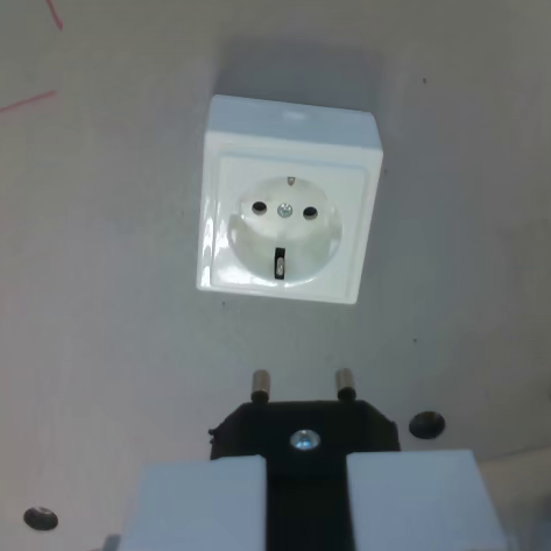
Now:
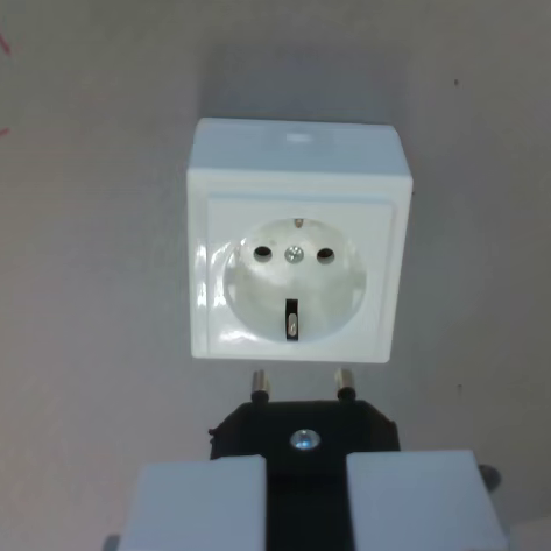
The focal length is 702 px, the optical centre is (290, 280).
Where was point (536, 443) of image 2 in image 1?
[477, 395]
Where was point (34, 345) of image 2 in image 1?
[56, 280]
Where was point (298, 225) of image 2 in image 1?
[290, 183]
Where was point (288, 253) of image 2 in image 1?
[280, 209]
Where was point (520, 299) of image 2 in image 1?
[469, 268]
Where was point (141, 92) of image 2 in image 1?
[167, 69]
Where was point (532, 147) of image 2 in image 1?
[485, 139]
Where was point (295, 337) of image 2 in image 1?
[281, 276]
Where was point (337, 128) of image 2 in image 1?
[326, 111]
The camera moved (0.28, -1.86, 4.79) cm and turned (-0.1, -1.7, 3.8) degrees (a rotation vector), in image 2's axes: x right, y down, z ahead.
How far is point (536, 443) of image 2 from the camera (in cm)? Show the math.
Match in image 1: (477, 395)
Lens distortion: small
Without the rotation = (477, 395) rotated by (0.1, 1.7, -3.8) degrees = (507, 381)
Disparity in y = 381 − 443 = -62 px
Pixels from centre = 381 − 280 = 101 px
Depth = (focal length × move down − pixels from centre × move ahead) / disparity = (702 × (-1.86) − 101 × 4.79) / (-62) = (-1305.72 − 483.79) / (-62) = -1789.51 / (-62) = 28.9 cm
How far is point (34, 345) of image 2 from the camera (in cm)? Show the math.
Match in image 1: (56, 280)
Lens distortion: small
Without the rotation = (56, 280) rotated by (0.1, 1.7, -3.8) degrees = (79, 293)
Disparity in y = 293 − 345 = -52 px
Pixels from centre = 293 − 280 = 13 px
Depth = (focal length × move down − pixels from centre × move ahead) / disparity = (702 × (-1.86) − 13 × 4.79) / (-52) = (-1305.72 − 62.27) / (-52) = -1367.99 / (-52) = 26.3 cm
